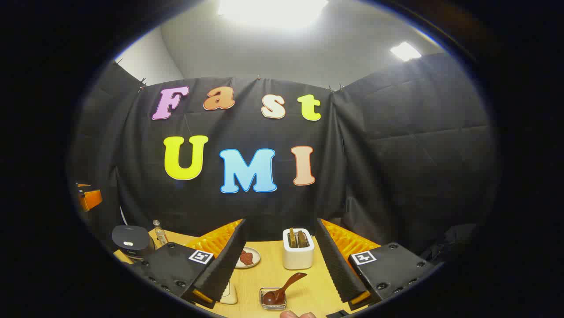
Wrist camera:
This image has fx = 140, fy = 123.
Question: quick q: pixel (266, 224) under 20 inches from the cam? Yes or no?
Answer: No.

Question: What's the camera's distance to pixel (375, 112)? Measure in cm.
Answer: Approximately 75.8 centimeters.

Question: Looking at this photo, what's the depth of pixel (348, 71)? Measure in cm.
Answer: Approximately 128.8 centimeters.

